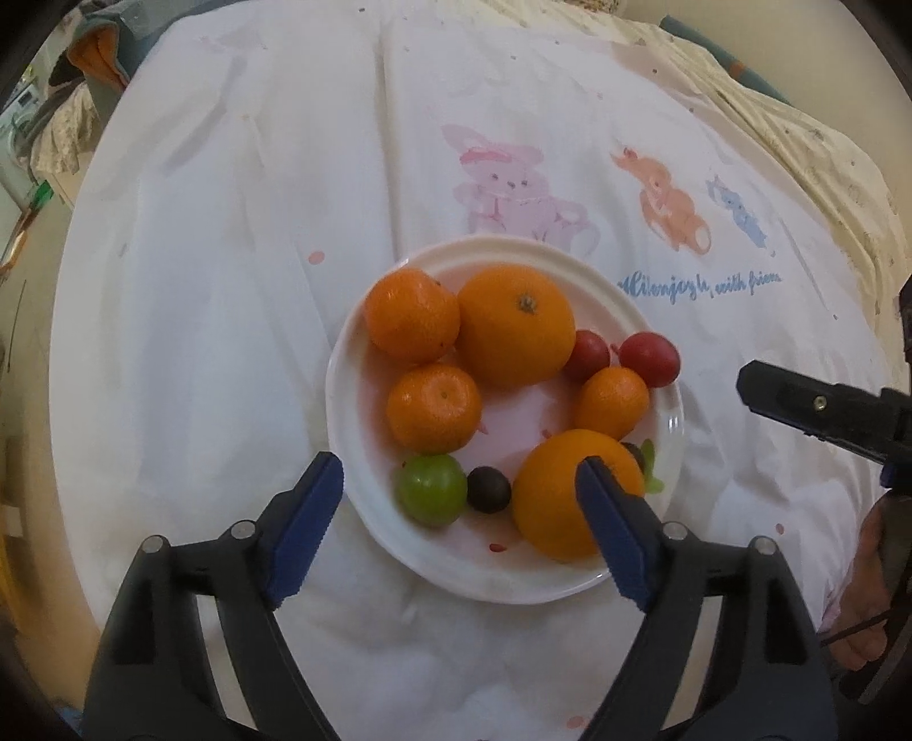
Prompt: Find the depth of the green fruit located at (432, 487).
1. 2.7in
2. 11.3in
3. 5.5in
Response: 3

Prompt: For a 3in opening, is the green fruit located at (432, 487) narrow enough?
1. Yes
2. No
Response: 1

Prompt: Roughly how far is the green fruit located at (432, 487) from the white cartoon-print cloth located at (286, 147) in the actual scene?
1. 10.3in
2. 6.7in
Response: 1

Prompt: Work out whether the white cartoon-print cloth located at (286, 147) or the white plate located at (454, 557) is the more distant one.
1. the white plate
2. the white cartoon-print cloth
Response: 2

